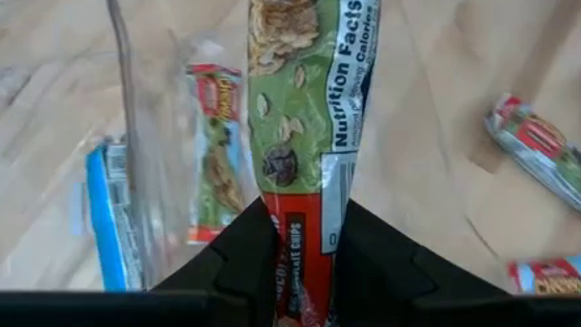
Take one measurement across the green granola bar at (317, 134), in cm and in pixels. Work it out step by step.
Physical span ≈ 2.1 cm
Edge pixels: (248, 132), (359, 136)
Span in the image = √((359 − 248)² + (136 − 132)²) = 111 px
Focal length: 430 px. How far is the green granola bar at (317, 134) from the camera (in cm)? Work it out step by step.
Depth = focal length × physical span / span in the image = 430 × 2.1 / 111 = 8.1 cm
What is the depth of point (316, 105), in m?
0.077
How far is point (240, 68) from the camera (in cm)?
33.7
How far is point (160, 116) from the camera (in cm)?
32.7
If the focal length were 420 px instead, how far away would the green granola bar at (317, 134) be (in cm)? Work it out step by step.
Depth = focal length × physical span / span in the image = 420 × 2.1 / 111 = 7.9 cm
